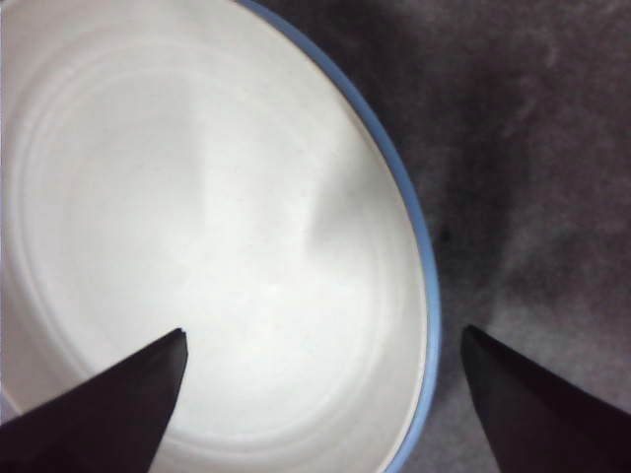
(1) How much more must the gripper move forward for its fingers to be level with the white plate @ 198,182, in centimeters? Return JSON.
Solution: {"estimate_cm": 5.8}
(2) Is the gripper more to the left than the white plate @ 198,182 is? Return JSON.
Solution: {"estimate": false}
